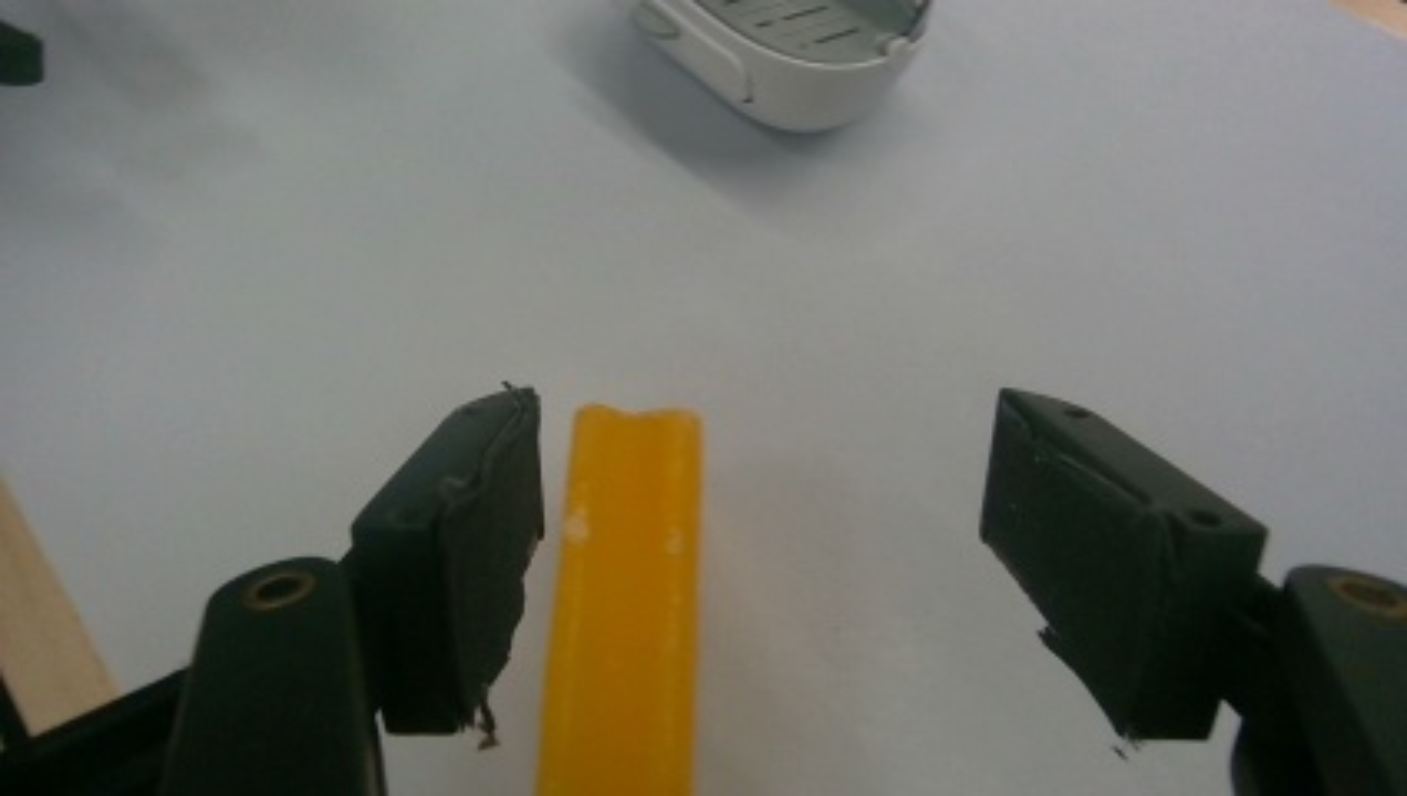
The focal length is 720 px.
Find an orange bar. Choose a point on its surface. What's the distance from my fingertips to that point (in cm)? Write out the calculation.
Where the fingertips would meet: at (759, 439), depth ≈ 11.2 cm
Orange bar: at (618, 708), depth ≈ 13.4 cm
Forward = object depth − fingertip depth = 13.4 − 11.2 = 2.2 cm
Right of the fingertips ≈ -2.4 cm
Down from the fingertips ≈ 5.2 cm
Straight-line distance = √(forward² + right² + down²) = √(2.2² + (-2.4)² + 5.2²) = 6.1 cm
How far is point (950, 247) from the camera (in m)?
0.254
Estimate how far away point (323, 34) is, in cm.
30.3
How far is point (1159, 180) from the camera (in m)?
0.266
